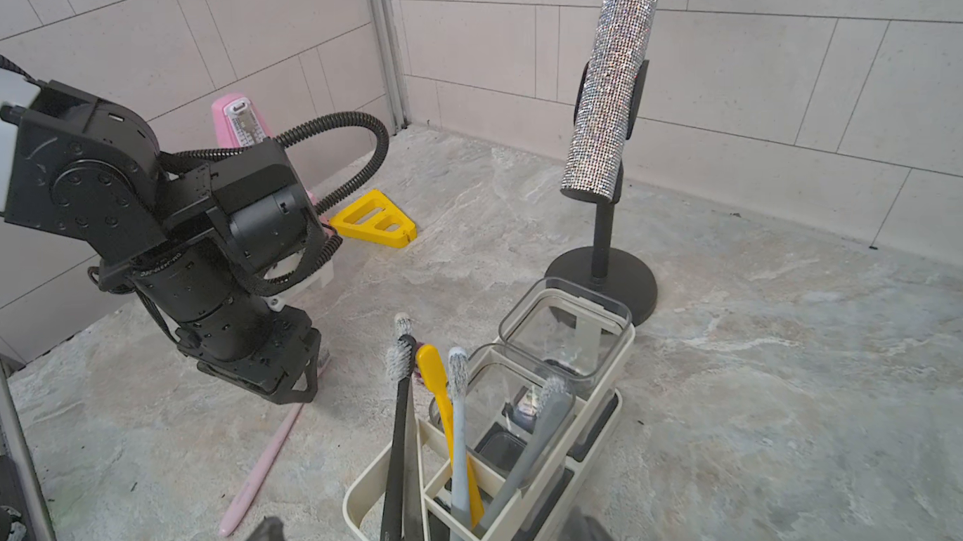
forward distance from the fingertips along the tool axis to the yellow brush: 0.139 m
